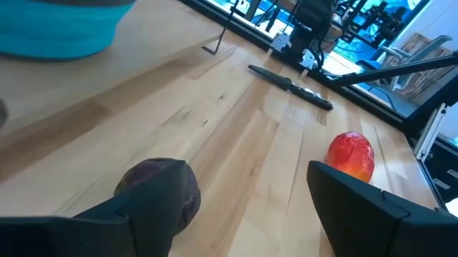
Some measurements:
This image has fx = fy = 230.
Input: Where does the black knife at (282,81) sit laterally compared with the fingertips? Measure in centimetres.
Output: Right by 9.8 centimetres.
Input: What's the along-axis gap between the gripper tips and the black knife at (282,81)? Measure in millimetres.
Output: 402 millimetres.
